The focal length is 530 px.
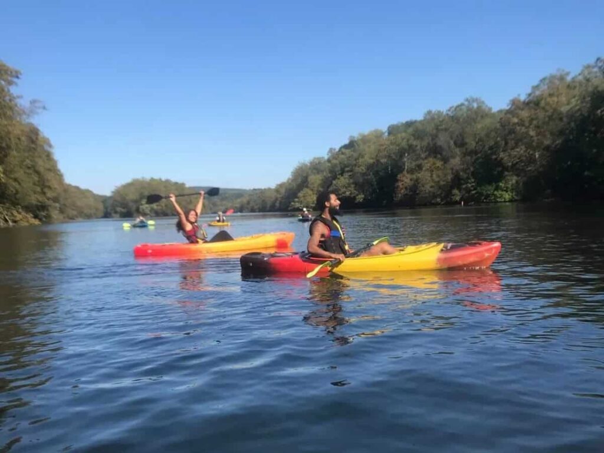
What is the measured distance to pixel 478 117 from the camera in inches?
2633

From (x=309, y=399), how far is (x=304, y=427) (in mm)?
440

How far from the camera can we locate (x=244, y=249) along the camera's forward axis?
16781mm

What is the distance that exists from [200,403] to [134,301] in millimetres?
4729

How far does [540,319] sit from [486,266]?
412 centimetres

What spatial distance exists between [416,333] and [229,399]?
7.48 ft

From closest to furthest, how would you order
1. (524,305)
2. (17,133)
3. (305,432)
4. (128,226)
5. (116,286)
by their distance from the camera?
1. (305,432)
2. (524,305)
3. (116,286)
4. (17,133)
5. (128,226)

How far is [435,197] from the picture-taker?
6544cm

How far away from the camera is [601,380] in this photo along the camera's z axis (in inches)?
152

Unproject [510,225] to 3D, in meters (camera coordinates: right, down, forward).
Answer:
(8.35, -0.06, 21.14)

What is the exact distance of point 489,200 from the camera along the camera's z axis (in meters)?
57.2

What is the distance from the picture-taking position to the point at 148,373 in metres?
4.54

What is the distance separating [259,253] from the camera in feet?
35.7

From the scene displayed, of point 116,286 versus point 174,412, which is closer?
point 174,412

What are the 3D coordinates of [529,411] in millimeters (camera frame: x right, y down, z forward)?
(1473, 1195, 3412)

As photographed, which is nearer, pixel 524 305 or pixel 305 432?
pixel 305 432

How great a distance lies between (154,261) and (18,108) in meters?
30.4

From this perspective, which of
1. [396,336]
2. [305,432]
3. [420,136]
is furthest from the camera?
[420,136]

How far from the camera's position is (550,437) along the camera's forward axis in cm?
307

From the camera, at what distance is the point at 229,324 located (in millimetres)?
6184

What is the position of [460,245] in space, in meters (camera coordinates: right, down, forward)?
(2.93, 0.35, 9.74)

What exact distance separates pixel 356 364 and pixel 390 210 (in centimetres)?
5280

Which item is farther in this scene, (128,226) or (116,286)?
(128,226)
